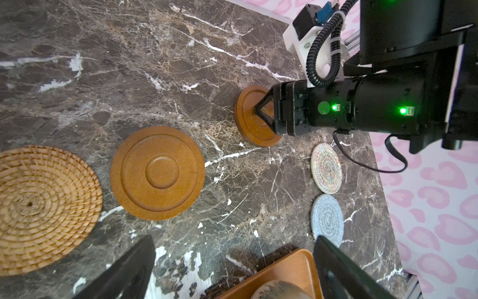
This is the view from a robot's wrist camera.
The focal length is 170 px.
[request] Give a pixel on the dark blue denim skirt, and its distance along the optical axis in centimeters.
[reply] Not in this picture.
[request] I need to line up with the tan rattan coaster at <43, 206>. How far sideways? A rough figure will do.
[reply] Left by 18 centimetres.
